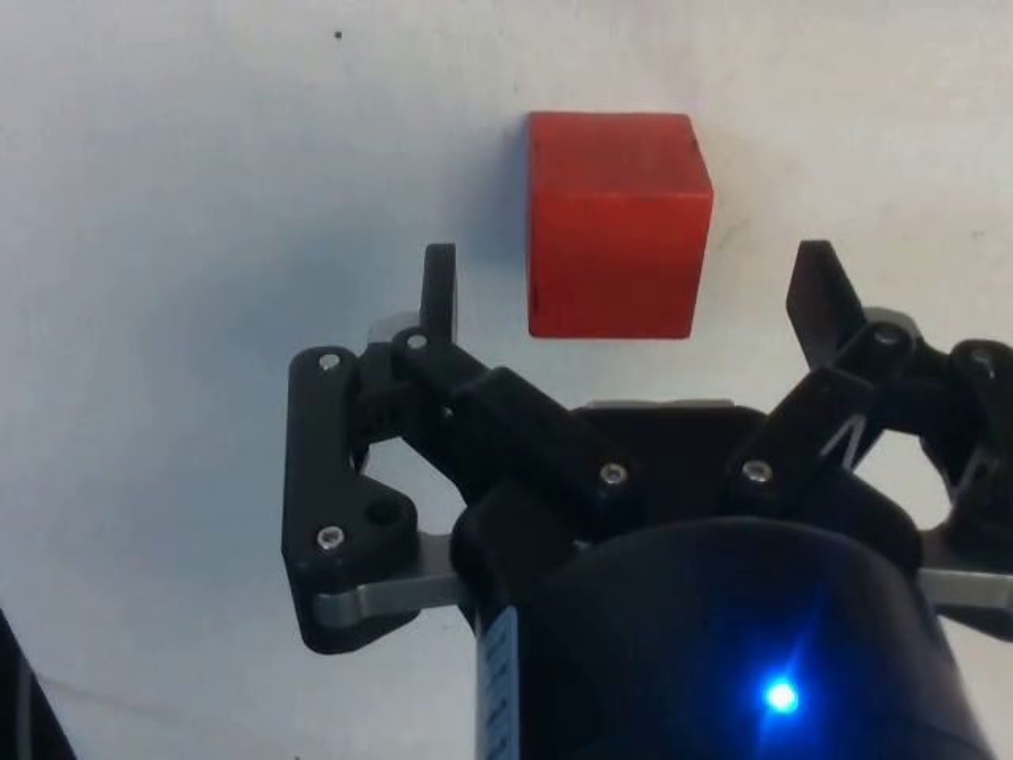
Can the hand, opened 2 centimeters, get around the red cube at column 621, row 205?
No
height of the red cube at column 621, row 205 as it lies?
5.0 centimeters
